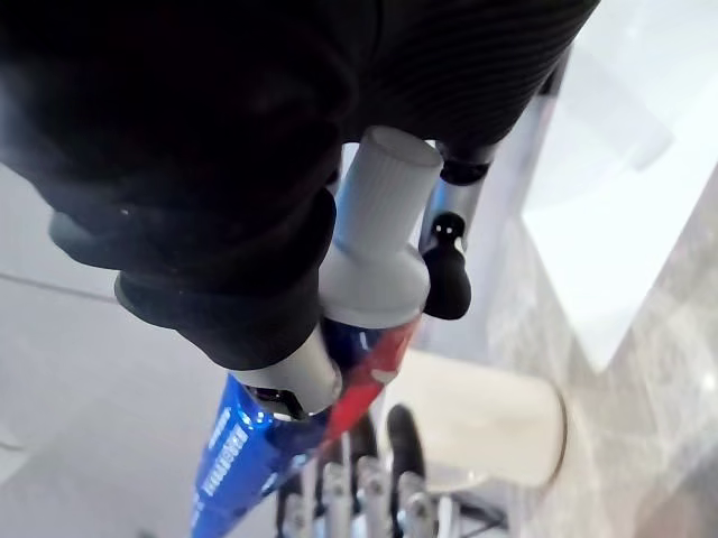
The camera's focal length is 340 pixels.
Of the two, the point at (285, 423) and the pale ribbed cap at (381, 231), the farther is the point at (285, 423).
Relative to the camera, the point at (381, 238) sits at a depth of 0.089 m.
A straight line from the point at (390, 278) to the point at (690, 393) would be 0.148 m long.
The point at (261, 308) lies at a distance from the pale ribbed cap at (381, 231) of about 0.038 m.
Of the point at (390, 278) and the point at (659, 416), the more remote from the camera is the point at (659, 416).
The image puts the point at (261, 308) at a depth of 0.068 m.
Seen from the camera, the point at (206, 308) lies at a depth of 0.064 m.
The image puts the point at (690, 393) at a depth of 0.139 m.
